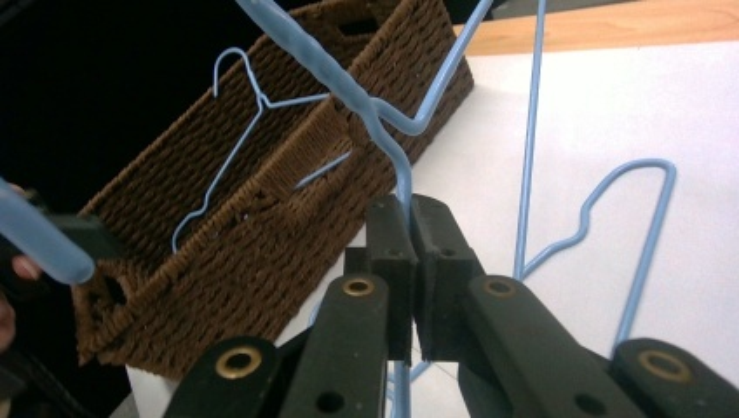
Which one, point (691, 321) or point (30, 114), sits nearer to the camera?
point (691, 321)

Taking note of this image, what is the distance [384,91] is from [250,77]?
21.5cm

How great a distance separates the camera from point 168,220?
48.1 centimetres

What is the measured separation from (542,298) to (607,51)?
0.762 feet

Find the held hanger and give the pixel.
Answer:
[372, 112]

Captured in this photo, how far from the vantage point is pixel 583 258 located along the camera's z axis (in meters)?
0.23

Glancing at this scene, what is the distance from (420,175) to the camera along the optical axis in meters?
0.35

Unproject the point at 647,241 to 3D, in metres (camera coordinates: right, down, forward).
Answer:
(0.158, 0.019, 0.213)

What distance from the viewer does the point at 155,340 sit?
25.3 centimetres

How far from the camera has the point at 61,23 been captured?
0.85 metres

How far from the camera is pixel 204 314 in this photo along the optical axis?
0.889 ft

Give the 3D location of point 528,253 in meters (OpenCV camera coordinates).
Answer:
(0.105, 0.030, 0.248)

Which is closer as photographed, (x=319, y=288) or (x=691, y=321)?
(x=691, y=321)

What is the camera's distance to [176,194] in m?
0.48

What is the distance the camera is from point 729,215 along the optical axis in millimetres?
201

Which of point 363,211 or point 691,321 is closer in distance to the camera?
point 691,321

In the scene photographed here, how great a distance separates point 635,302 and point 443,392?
116 mm

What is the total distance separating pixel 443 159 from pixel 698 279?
20.0 cm
